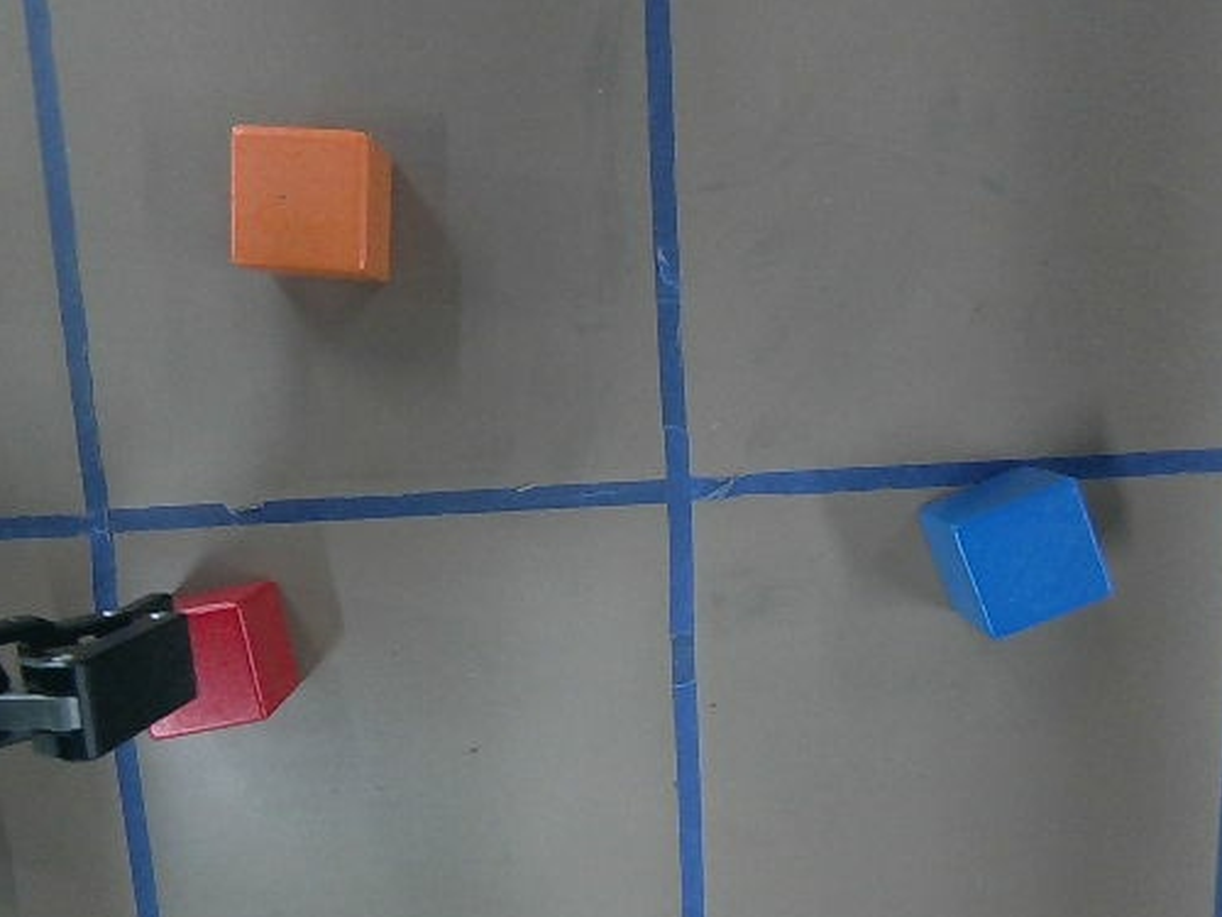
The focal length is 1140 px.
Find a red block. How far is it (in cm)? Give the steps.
Position in the image: (245, 661)
Edges: (204, 594), (228, 724)
Size in the image = sqrt((228 - 204)**2 + (724 - 594)**2) = 132 px
True size ~ 5.1 cm
Distance = focal length * true size / size in the image = 1140 * 5.1 / 132 = 44.0 cm
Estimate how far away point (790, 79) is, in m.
0.442
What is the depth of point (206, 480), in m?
0.475
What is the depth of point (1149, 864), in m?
0.500
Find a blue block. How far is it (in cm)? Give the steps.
Position in the image: (1015, 551)
Edges: (990, 480), (1044, 622)
Size in the image = sqrt((1044 - 990)**2 + (622 - 480)**2) = 152 px
True size ~ 6.0 cm
Distance = focal length * true size / size in the image = 1140 * 6.0 / 152 = 45.0 cm
